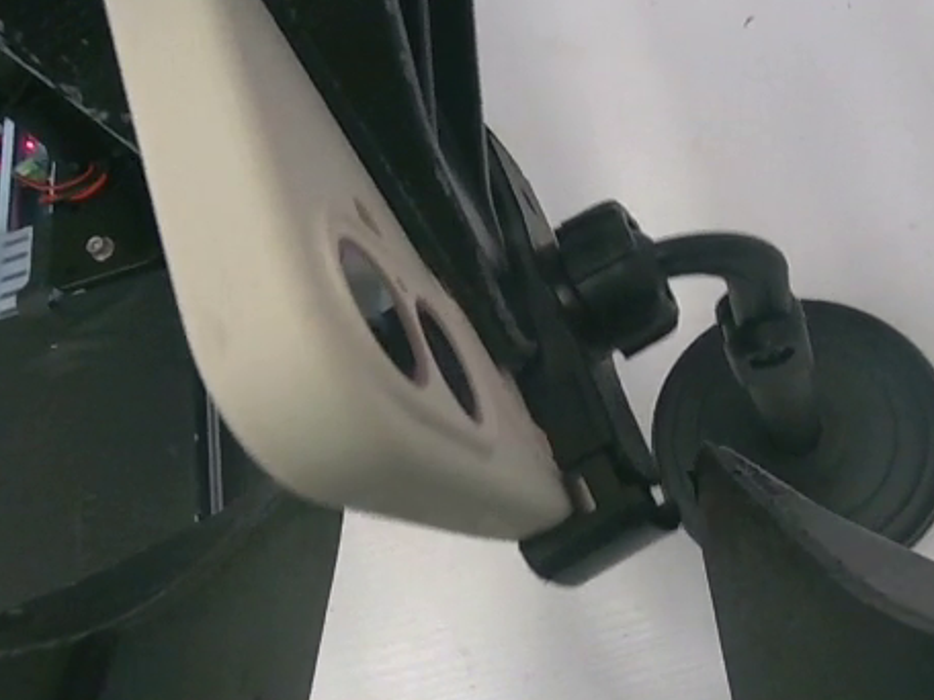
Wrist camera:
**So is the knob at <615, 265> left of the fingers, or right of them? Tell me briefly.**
Right, judging by the image.

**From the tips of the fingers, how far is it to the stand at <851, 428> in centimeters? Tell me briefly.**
The gap is 20.3 cm.

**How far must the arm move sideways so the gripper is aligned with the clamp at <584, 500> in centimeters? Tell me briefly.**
For the clamp at <584, 500>: 1.1 cm to the right.

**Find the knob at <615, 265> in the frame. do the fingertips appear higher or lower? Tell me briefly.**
In the frame, the fingertips appear lower than the knob at <615, 265>.

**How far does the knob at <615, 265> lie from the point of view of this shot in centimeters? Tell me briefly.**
It's about 13.3 cm away.

